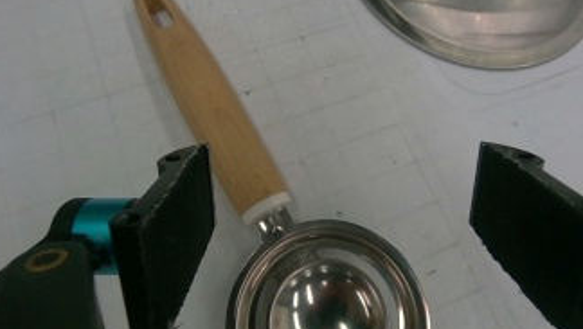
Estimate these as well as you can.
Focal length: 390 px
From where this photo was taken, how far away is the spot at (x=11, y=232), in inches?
approximately 6.2in
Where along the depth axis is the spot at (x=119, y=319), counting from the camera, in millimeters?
approximately 142mm
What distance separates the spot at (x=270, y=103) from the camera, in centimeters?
approximately 18.1cm
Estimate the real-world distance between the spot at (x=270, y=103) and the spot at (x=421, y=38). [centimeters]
approximately 8.4cm
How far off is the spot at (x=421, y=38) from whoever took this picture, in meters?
approximately 0.193m
